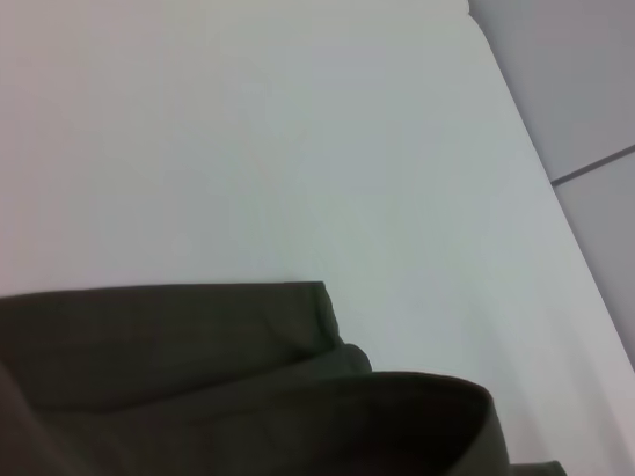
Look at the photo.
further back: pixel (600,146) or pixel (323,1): pixel (600,146)
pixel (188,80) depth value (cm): 31.2
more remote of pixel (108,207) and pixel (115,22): pixel (115,22)
